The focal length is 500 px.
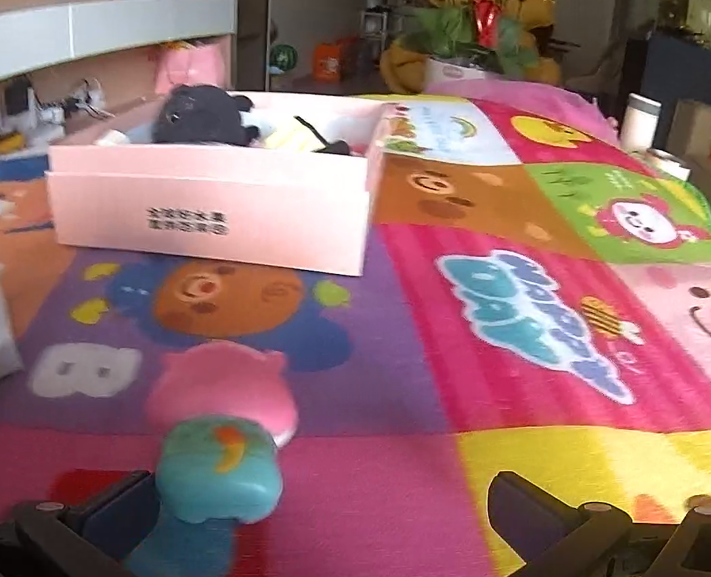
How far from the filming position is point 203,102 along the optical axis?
1.168ft

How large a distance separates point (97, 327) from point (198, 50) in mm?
2237

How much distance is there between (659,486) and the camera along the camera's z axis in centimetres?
17.1

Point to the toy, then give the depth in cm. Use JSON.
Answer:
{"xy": [212, 441], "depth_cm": 12.3}

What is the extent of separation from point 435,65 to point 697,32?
177.7 centimetres

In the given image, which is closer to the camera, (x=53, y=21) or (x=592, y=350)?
(x=592, y=350)

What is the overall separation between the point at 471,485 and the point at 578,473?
4.6cm

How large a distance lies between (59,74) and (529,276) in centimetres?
197.8

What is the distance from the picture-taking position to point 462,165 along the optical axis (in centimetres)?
52.8

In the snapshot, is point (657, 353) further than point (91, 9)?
No

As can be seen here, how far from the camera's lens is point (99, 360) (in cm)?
20.2

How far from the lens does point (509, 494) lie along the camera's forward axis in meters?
0.110

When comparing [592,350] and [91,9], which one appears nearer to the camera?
[592,350]

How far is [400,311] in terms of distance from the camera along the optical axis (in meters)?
0.256

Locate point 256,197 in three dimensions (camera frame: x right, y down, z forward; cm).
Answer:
(-5.2, -4.9, 26.3)

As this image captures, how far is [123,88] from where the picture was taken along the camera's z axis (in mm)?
1978

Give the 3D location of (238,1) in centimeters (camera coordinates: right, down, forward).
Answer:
(-57.1, -151.1, 226.7)

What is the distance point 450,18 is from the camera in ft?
3.877
